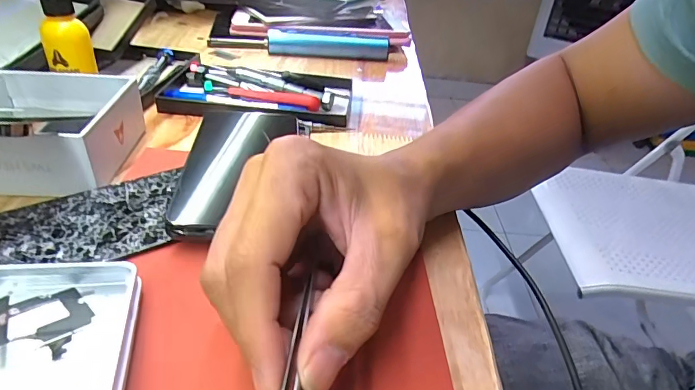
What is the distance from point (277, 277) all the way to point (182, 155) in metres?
0.219

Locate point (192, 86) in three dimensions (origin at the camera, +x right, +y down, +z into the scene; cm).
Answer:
(-15.2, -10.7, 44.0)

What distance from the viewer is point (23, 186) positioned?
0.282 metres

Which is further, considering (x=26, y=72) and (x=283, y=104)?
(x=283, y=104)

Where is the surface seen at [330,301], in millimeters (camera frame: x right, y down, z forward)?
(-6, 38, 160)

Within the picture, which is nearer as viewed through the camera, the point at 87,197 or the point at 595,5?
the point at 87,197

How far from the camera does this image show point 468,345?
0.719 ft

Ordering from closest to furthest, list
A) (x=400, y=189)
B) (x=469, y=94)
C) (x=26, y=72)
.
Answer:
(x=400, y=189) < (x=26, y=72) < (x=469, y=94)

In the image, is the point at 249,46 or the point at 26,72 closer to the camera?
the point at 26,72

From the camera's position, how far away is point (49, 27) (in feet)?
1.135

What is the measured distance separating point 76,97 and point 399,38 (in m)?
0.393

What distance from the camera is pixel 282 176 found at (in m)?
0.165

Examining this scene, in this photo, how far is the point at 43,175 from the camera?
280 millimetres

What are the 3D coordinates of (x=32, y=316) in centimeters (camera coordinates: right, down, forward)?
(-14.0, 5.4, 20.0)

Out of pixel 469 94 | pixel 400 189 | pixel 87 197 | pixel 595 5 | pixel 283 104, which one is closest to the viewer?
pixel 400 189

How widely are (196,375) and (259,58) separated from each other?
44.0 centimetres

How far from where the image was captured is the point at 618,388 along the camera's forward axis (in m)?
0.347

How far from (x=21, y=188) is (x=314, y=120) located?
0.219m

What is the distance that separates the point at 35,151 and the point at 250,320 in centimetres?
20.7

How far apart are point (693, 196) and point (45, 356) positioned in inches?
42.33

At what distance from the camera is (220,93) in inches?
16.00

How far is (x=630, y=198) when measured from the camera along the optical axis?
88.7cm

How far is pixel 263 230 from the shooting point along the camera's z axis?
15.6 centimetres
